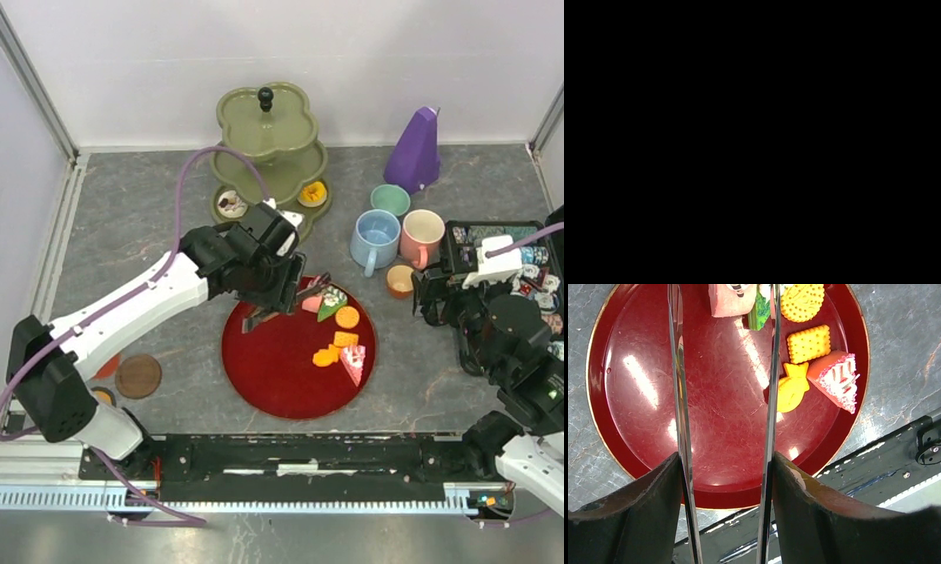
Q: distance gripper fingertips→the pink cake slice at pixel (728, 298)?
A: It measures 13.7 centimetres.
